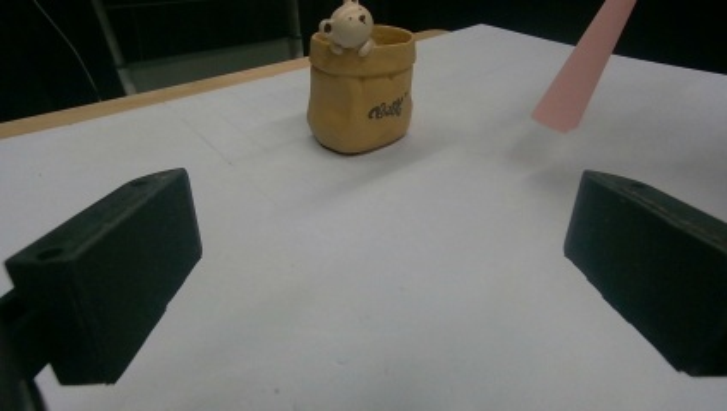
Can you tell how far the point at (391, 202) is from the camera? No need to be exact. Roughly 0.24 metres.
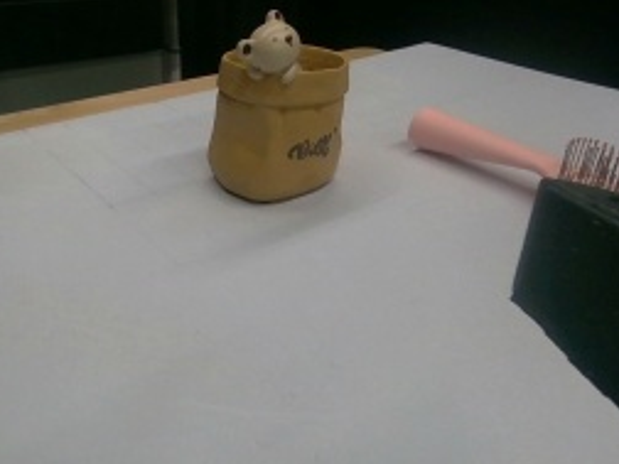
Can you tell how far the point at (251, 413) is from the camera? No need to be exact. Roughly 0.19 metres.
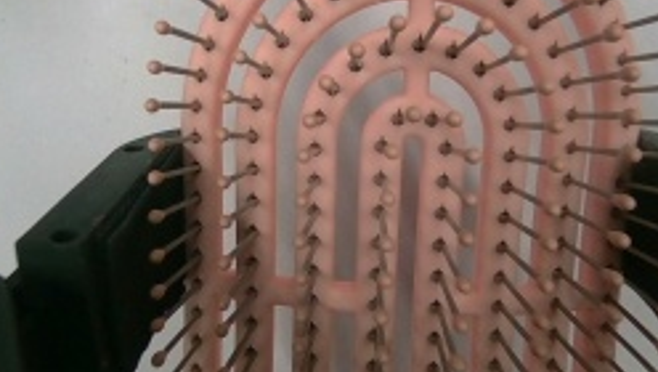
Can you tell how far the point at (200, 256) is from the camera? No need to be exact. Roughly 0.09 metres.
